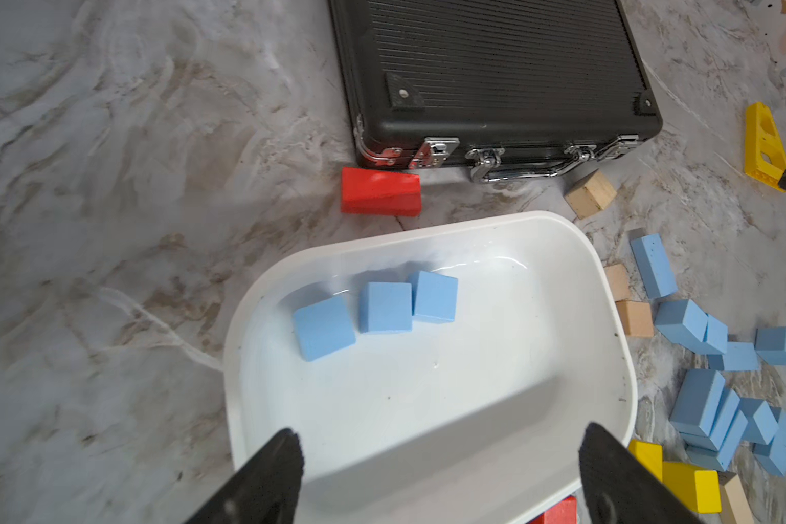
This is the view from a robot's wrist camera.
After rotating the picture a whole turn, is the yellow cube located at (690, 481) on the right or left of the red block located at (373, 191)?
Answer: right
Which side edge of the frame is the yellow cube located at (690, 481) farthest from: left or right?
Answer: left
